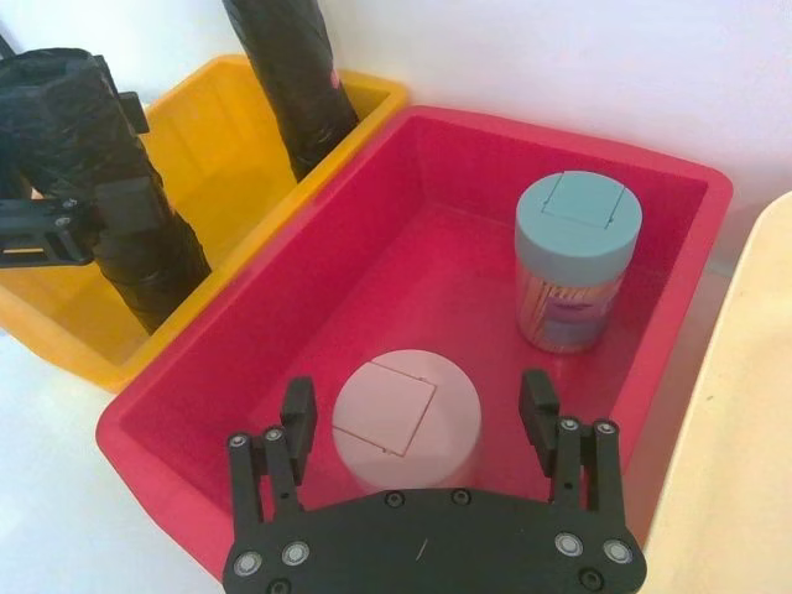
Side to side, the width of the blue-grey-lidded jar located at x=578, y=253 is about 4.5 centimetres.
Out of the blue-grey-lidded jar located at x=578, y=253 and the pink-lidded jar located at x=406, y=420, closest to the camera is the pink-lidded jar.
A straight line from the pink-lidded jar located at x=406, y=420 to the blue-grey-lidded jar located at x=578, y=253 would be 9.3 centimetres long.
